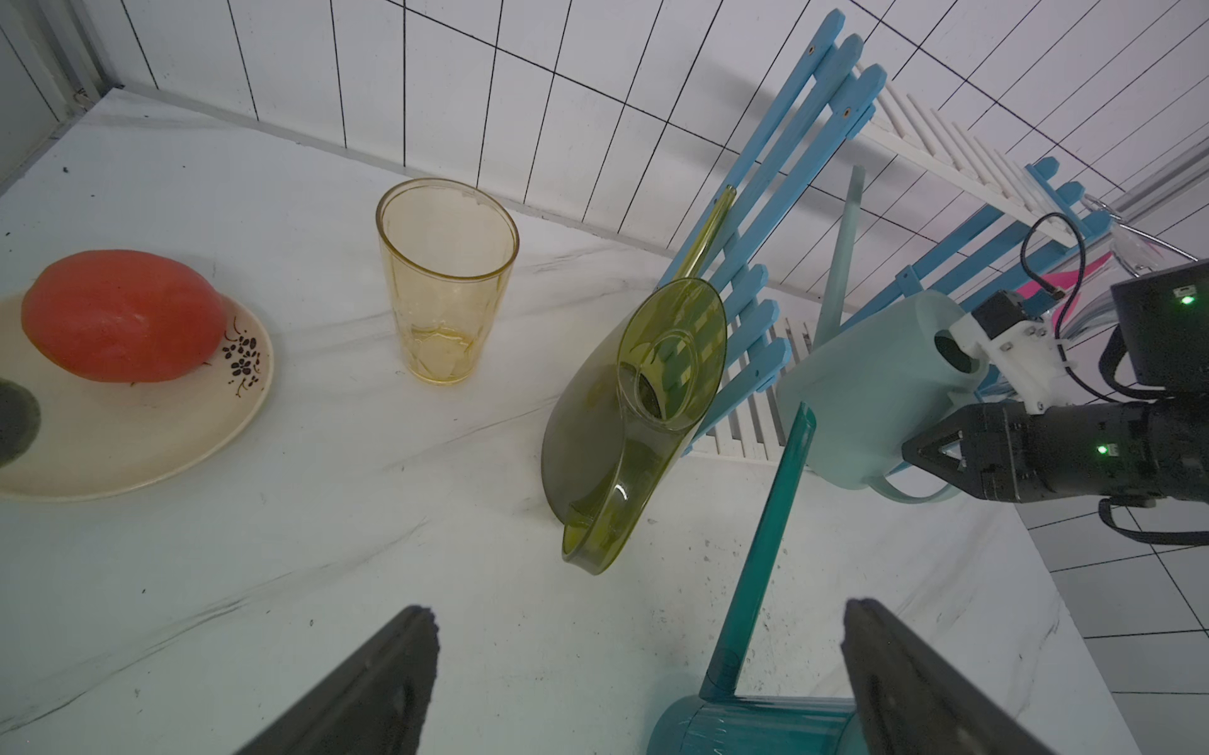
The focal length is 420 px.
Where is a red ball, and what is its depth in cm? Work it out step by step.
Location: (120, 313)
Edge pixels: (124, 250), (124, 382)
Apparent size = 382 - 250 = 132 px
Real size: about 7.3 cm
Depth = focal length * real size / apparent size = 420 * 7.3 / 132 = 23.2 cm
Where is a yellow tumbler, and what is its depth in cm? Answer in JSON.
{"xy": [446, 280], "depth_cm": 24.9}
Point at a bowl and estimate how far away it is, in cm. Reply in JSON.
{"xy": [130, 431], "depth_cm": 26.0}
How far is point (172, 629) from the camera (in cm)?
22.9
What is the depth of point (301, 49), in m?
0.387
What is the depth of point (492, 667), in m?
0.280
